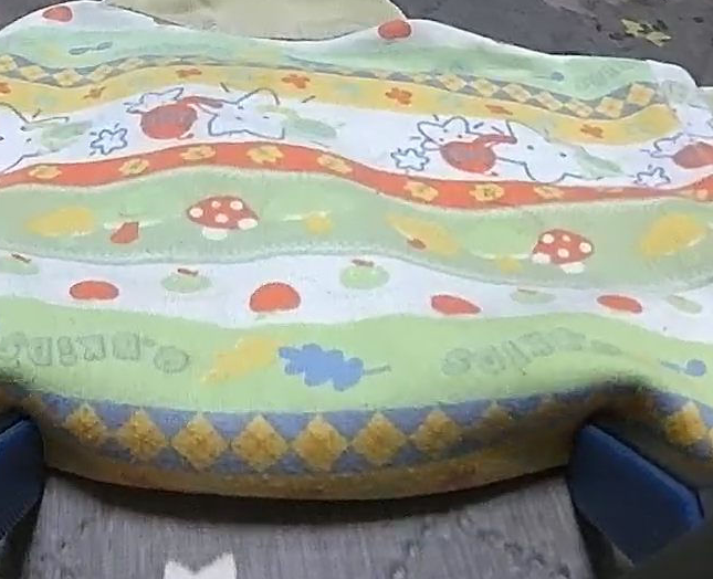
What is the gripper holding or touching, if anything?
The gripper's fingers are at the near edge of the printed cloth and appear to be touching it, with a section of it bulging between them.

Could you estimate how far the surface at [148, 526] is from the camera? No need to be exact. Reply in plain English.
The depth is 15 cm.

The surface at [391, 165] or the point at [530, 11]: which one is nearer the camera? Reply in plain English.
The surface at [391, 165], by the look of it.

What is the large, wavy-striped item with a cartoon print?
It is a piece of fabric that looks like a children's blanket or towel.

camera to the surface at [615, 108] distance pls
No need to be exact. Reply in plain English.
Maybe 23 cm.

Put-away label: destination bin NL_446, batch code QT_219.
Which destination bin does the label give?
The label gives destination bin NL_446.

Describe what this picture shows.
A colorful striped cloth with printed mushrooms, leaves and cartoon animals lies on a grey patterned surface, with two dark blue gripper fingers at its near edge.

